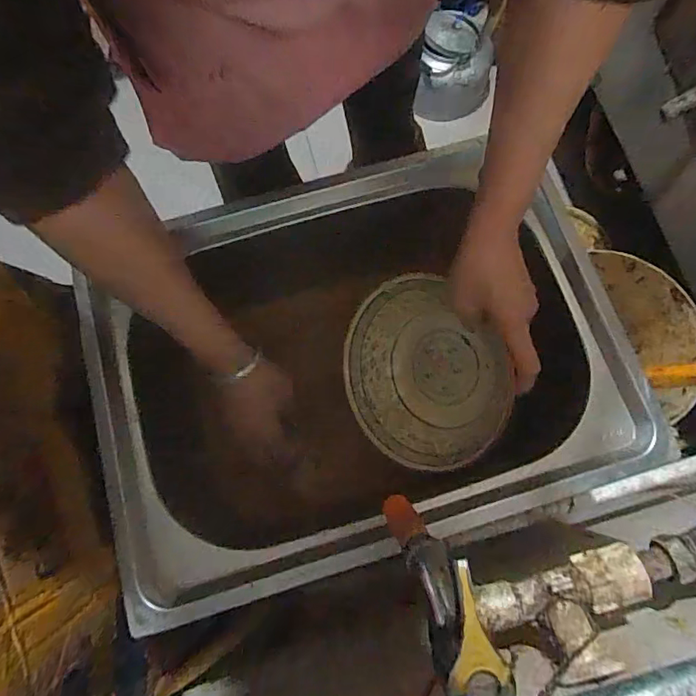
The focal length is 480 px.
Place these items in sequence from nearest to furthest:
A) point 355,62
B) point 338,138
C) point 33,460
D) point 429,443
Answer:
point 33,460, point 429,443, point 355,62, point 338,138

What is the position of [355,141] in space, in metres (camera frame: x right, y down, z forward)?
(0.019, -0.511, 1.184)

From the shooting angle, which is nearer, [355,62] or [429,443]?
[429,443]

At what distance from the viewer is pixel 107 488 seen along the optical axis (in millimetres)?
398

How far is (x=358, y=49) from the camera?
0.630 metres

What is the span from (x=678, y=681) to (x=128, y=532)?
0.379m

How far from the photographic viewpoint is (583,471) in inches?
16.14

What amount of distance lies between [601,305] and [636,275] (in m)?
0.488

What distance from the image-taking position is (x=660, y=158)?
809 millimetres

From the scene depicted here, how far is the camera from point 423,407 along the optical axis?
537 millimetres

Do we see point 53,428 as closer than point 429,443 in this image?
Yes

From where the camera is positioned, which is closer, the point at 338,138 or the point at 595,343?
the point at 595,343

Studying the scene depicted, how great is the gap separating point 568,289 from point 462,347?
0.391 feet

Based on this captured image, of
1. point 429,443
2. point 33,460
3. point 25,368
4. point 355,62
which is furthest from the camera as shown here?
point 355,62

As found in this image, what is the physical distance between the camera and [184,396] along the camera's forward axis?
0.566 meters

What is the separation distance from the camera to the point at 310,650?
0.525 m

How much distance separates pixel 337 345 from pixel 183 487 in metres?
0.243

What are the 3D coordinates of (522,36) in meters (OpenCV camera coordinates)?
(0.121, -0.217, 0.333)

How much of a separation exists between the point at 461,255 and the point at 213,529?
0.386 meters

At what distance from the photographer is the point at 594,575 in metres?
0.329

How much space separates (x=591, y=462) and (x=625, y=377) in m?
0.082

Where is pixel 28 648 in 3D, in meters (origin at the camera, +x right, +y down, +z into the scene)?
(-0.180, 0.169, 0.269)

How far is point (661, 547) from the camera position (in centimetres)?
34.0
